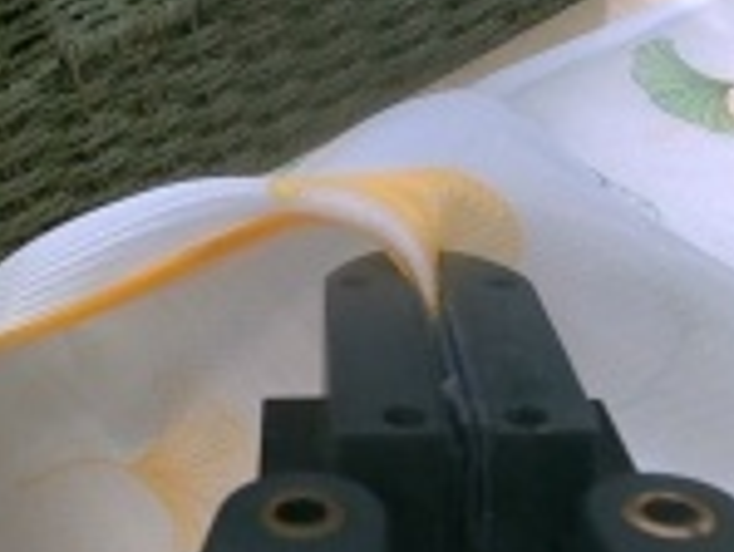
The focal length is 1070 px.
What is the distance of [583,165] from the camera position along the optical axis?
35.1cm

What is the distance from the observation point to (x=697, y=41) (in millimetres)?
396

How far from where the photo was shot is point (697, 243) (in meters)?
0.321

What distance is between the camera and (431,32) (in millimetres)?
378

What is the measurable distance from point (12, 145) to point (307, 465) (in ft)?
0.774

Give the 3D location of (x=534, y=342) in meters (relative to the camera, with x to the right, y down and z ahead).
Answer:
(0.014, 0.006, 0.093)

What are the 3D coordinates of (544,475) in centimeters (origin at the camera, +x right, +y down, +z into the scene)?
(1.3, 1.5, 8.0)

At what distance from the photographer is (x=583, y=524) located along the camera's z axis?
7.2cm

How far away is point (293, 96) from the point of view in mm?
350

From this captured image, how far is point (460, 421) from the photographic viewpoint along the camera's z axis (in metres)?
0.082

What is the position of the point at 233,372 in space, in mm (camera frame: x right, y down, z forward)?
(-22, 16, 179)

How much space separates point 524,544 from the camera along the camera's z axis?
8.0 centimetres

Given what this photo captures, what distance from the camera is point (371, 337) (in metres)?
0.095

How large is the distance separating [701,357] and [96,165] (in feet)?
0.584
